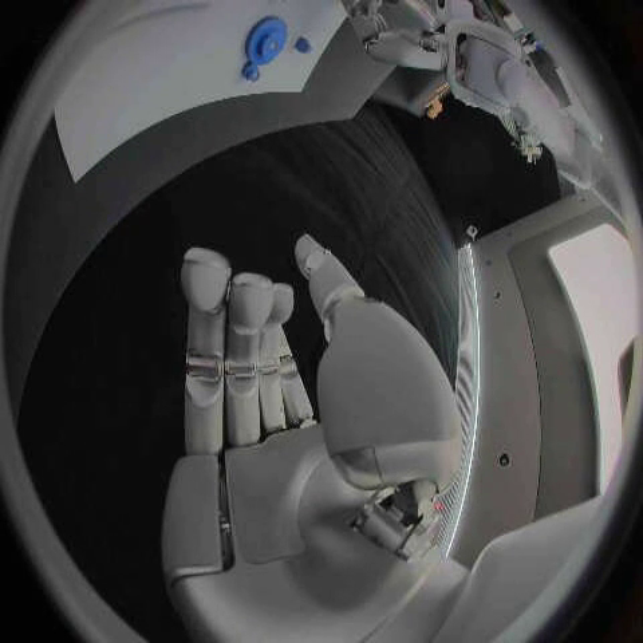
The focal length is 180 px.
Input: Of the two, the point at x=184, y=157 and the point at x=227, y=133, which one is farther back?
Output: The point at x=227, y=133 lies farther out.
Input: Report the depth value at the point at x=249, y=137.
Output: The depth is 27.8 centimeters.
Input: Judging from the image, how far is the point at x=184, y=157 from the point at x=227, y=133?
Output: 8.4 centimeters
